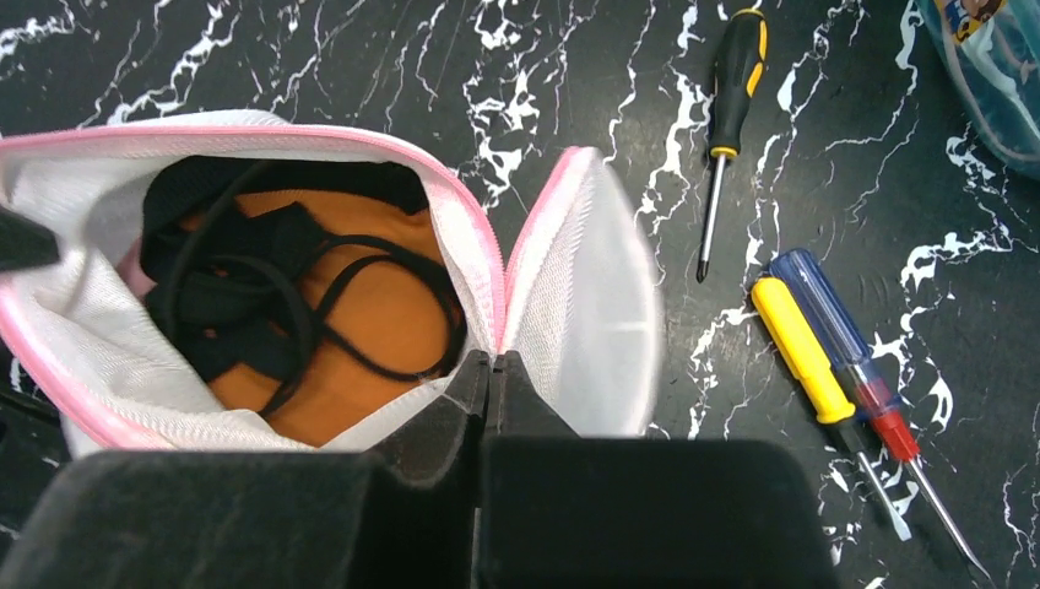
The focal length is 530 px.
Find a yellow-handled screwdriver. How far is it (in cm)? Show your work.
Position in the image: (785, 322)
Edges: (760, 279), (907, 539)
Size in the image = √((907 − 760)² + (539 − 279)²) = 299 px
Real size ≈ 15.0 cm
Distance = focal length × real size ÷ size in the image = 530 × 15.0 ÷ 299 = 26.6 cm
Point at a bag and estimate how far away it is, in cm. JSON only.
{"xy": [564, 307], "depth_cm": 16.4}
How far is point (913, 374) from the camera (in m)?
0.29
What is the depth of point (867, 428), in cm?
28.3
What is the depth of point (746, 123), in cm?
31.4
